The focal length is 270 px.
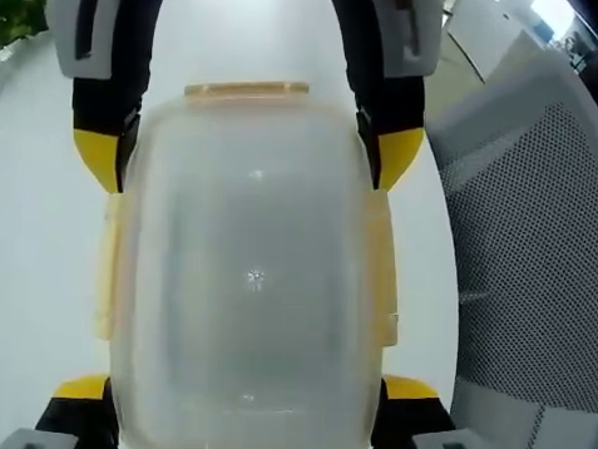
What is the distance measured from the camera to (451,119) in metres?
0.204

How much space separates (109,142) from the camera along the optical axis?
3.23 inches

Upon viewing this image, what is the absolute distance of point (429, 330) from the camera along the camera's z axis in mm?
166

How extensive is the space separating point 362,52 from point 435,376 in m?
0.203

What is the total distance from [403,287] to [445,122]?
0.160 meters

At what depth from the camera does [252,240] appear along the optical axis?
150 millimetres

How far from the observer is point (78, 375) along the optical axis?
119 mm

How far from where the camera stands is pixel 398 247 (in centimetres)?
18.1

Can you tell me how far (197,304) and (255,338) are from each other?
0.124 feet

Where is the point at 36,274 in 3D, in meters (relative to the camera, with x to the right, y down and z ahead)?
(-0.213, 0.034, 0.135)

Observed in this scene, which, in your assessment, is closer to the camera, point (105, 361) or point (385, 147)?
point (385, 147)

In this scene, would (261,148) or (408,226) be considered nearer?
(261,148)

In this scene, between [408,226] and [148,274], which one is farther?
[408,226]

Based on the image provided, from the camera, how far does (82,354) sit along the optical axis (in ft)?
0.411

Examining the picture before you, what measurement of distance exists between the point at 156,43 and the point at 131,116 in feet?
0.814

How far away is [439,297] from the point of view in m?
0.174

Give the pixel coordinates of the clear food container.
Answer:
(246, 284)

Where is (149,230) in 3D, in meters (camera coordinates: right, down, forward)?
(-0.083, 0.002, 0.133)
